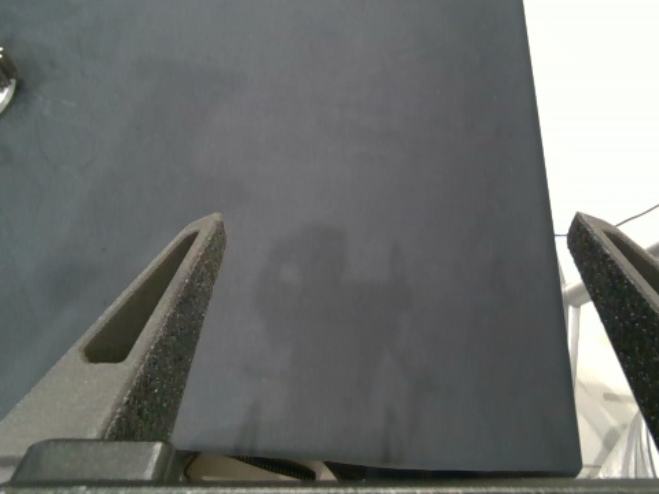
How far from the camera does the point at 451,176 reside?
44.9cm

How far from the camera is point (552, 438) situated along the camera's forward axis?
0.356m

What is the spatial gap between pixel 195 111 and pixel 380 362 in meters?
0.297

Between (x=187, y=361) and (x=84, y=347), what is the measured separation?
0.023 metres

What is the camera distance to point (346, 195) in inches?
16.77

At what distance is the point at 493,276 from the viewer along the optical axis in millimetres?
409

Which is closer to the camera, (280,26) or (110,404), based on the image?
(110,404)

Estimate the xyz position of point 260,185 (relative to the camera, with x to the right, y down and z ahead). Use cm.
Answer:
(-6.4, -5.7, 42.0)

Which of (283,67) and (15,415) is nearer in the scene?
(15,415)

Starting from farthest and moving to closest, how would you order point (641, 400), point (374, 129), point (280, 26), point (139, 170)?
point (280, 26) > point (374, 129) > point (139, 170) > point (641, 400)

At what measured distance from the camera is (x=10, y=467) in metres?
0.066

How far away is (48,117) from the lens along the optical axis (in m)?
0.424

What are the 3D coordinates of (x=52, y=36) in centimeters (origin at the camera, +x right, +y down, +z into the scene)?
(-27.7, -21.2, 46.3)

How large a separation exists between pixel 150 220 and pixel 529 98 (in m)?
0.431

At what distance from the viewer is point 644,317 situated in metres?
0.087

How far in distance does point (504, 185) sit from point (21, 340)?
1.459 feet

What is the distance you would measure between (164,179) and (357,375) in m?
0.244

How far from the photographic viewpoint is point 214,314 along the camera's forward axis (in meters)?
0.368

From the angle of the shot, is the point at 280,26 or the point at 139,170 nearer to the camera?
the point at 139,170

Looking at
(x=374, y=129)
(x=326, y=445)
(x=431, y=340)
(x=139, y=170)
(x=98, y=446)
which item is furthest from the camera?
(x=374, y=129)

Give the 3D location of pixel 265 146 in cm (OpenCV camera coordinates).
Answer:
(-6.1, -9.8, 43.8)

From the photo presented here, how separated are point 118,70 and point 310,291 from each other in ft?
0.973

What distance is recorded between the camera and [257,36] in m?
0.495
